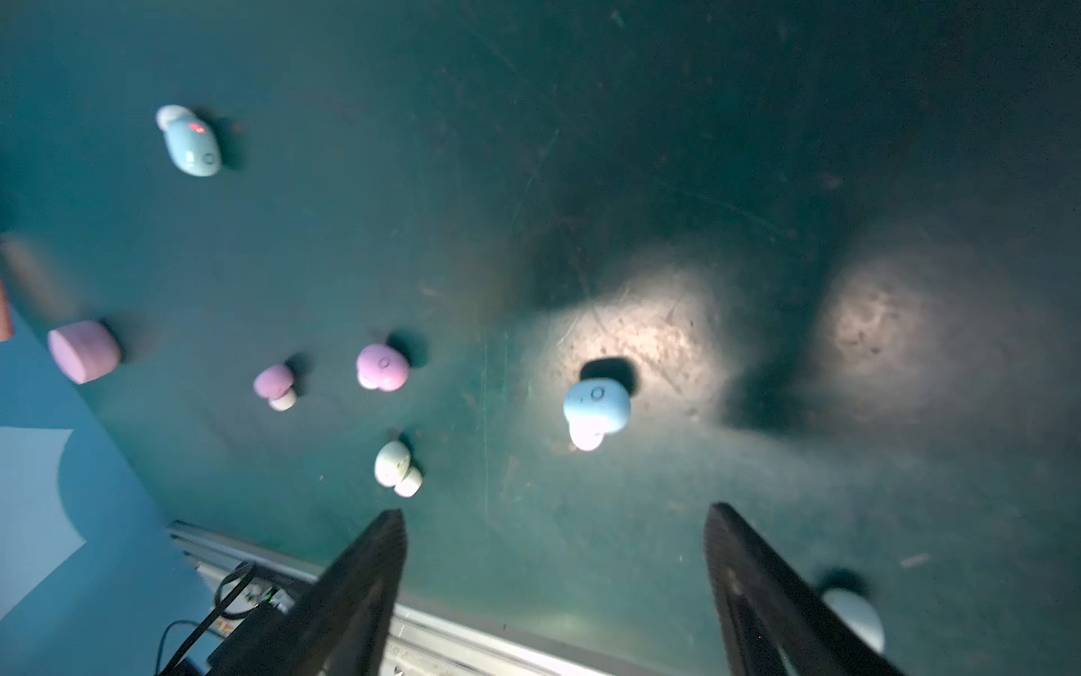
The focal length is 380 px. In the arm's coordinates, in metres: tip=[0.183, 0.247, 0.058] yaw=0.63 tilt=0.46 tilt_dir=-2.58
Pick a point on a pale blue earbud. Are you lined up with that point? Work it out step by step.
Pale blue earbud: at (598, 407)
Spot straight below the gripper: (585, 435)
Error right in the image ≈ 0.003 m
Error up in the image ≈ 0.011 m
Image right, in the arm's axes = (cos(yaw), sin(yaw)) = (cos(0.63), sin(0.63)) = (0.808, 0.589)
Image up, in the arm's axes = (-sin(yaw), cos(yaw)) = (-0.589, 0.808)
Move = error right × image right + error up × image up = 0.003 × (0.808, 0.589) + 0.011 × (-0.589, 0.808) = (-0.004, 0.011) m
Goal = tip + move = (0.183, 0.247) + (-0.004, 0.011) = (0.179, 0.258) m
Length of the move = √((-0.004)² + 0.011²) = 0.012 m
Lined up (within 0.02 m)? 0.012 < 0.02, so yes
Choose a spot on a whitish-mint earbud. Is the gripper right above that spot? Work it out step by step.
Whitish-mint earbud: at (395, 466)
Spot straight below the gripper: (585, 435)
Error right in the image ≈ -0.094 m
Error up in the image ≈ -0.055 m
Image right, in the arm's axes = (cos(yaw), sin(yaw)) = (cos(0.63), sin(0.63)) = (0.808, 0.589)
Image up, in the arm's axes = (-sin(yaw), cos(yaw)) = (-0.589, 0.808)
Move = error right × image right + error up × image up = -0.094 × (0.808, 0.589) + (-0.055) × (-0.589, 0.808) = (-0.044, -0.100) m
Goal = tip + move = (0.183, 0.247) + (-0.044, -0.100) = (0.139, 0.147) m
Length of the move = √((-0.044)² + (-0.100)²) = 0.109 m
Lined up (within 0.02 m)? 0.109 ≥ 0.02, so no
